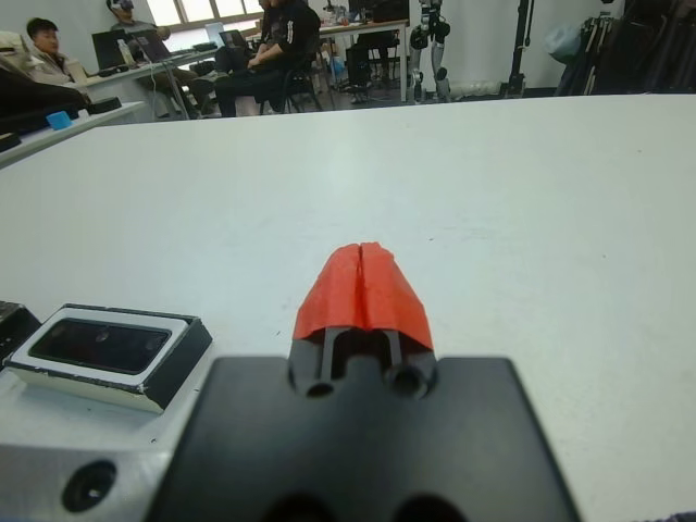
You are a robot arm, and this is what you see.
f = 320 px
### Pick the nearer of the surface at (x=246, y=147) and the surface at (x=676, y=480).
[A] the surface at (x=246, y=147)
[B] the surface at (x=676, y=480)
B

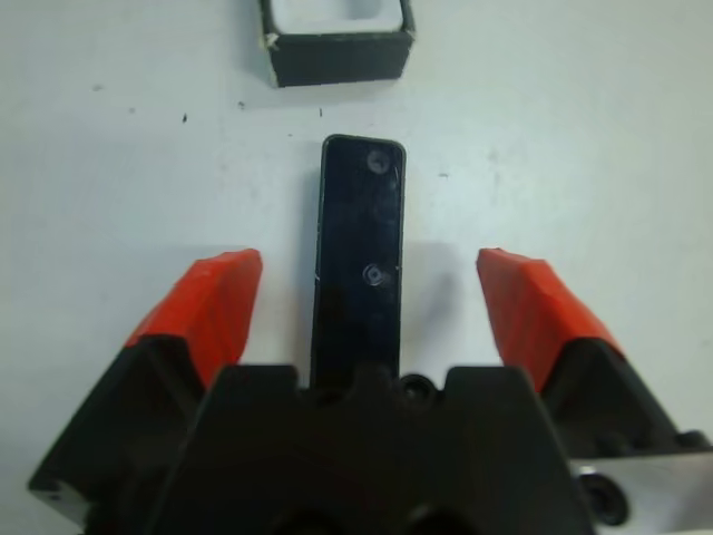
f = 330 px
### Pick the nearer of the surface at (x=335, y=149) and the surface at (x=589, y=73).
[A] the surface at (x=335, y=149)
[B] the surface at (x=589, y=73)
A

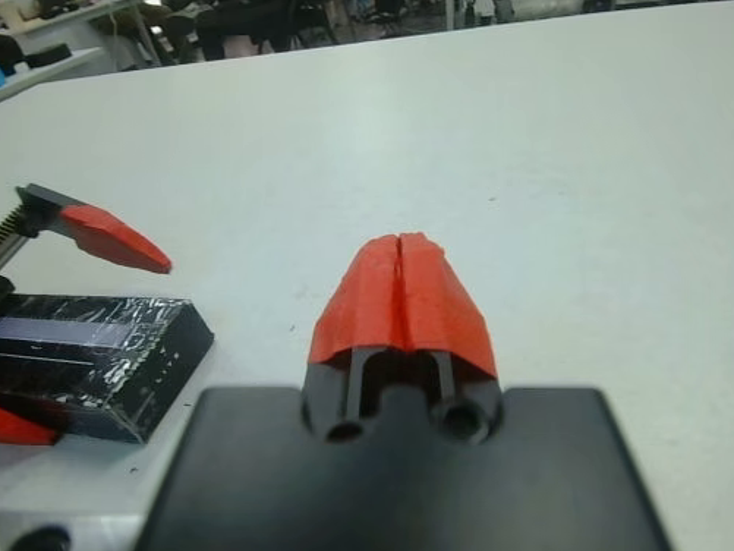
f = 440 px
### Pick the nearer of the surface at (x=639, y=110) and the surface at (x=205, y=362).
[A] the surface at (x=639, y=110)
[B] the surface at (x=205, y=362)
B

